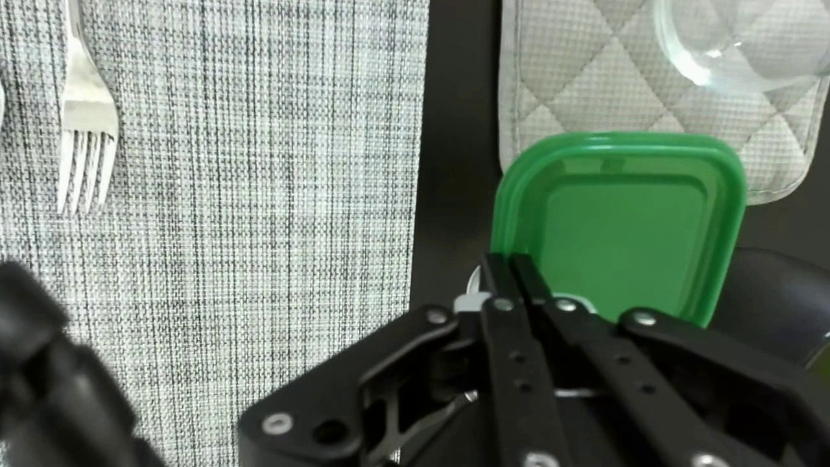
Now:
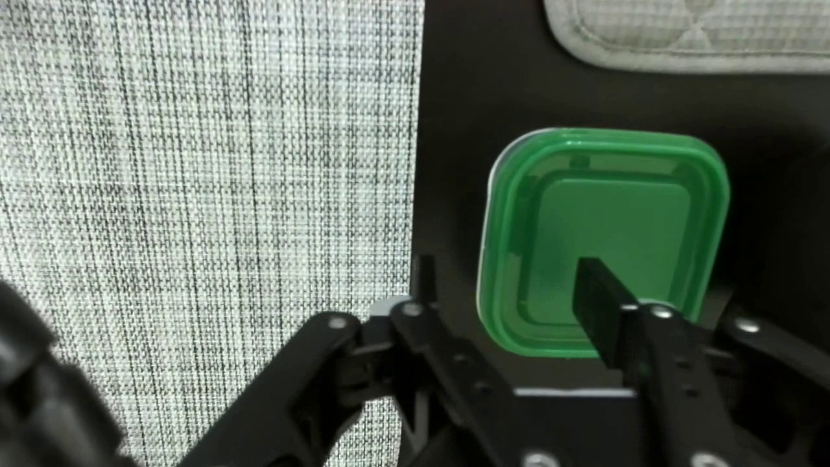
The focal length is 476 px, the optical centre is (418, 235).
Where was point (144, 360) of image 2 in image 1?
[189, 441]
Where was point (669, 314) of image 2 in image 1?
on the gripper
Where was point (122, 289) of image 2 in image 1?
[176, 383]
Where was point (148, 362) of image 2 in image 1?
[191, 442]
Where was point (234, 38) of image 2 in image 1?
[282, 193]
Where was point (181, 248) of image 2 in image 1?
[228, 347]
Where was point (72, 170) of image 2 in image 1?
[146, 292]
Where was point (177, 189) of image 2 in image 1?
[229, 302]
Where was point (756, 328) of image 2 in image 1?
on the gripper
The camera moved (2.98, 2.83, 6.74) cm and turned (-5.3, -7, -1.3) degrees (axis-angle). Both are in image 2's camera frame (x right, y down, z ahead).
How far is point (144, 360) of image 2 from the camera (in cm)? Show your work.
In image 1: (189, 441)
Lens distortion: small
With the camera's turn undone = (189, 441) rotated by (5.3, 7, 1.3) degrees = (259, 378)
Disparity in x = 259 - 144 = 115 px
Pixels from centre = 259 - 418 = -159 px
Depth = (focal length * move right - pixels from centre * move ahead) / disparity = (476 * 2.98 - (-159) * 6.74) / 115 = (1418.48 - (-1071.66)) / 115 = 2490.14 / 115 = 21.7 cm
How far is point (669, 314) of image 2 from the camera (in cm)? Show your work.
In image 1: it moves with the camera, so can't triangulate
Estimated depth ≈ 12.4 cm
